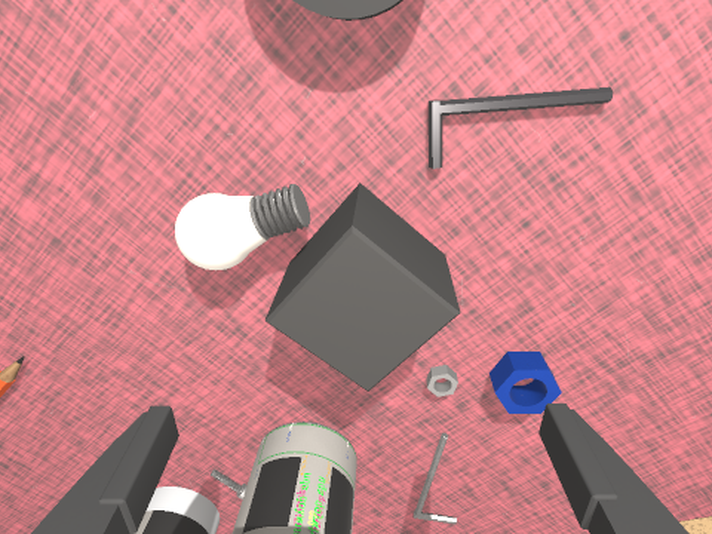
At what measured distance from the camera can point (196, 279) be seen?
20.0 centimetres

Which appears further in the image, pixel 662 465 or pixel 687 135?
pixel 662 465

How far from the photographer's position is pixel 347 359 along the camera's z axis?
0.515 ft

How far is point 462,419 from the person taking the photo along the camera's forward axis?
0.229 m

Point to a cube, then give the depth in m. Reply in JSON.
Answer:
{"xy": [365, 291], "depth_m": 0.144}

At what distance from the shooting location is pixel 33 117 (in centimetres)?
17.2

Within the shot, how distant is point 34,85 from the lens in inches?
6.54

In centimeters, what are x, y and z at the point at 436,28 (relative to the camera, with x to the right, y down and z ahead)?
(2.7, -7.9, 14.9)

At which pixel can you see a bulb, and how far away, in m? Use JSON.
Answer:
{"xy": [236, 224], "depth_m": 0.160}

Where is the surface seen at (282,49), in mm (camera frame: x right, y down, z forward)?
(-25, -75, 155)

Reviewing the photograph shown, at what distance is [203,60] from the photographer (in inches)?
6.24

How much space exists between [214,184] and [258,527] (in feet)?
0.457

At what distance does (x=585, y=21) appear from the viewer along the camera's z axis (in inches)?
5.74

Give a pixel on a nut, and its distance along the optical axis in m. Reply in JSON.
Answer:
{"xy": [445, 386], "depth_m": 0.215}

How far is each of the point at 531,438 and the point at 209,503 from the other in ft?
0.621

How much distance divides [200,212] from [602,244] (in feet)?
0.513

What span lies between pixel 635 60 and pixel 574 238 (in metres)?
0.066

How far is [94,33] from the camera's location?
0.515ft

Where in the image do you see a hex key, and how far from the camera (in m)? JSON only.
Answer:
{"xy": [502, 104], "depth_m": 0.155}

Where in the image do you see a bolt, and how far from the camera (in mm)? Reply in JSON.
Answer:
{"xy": [230, 482], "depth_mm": 255}
